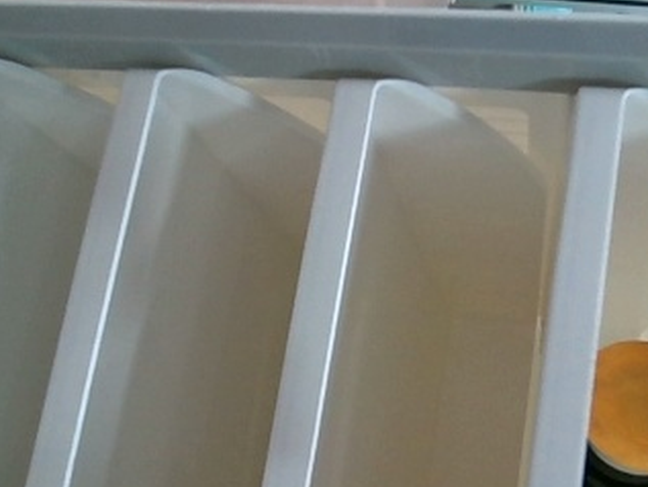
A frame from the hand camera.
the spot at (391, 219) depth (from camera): 0.28 metres
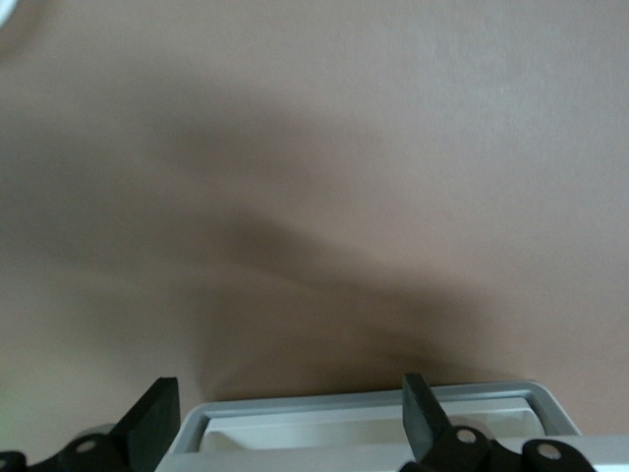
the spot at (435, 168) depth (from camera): 0.24 metres
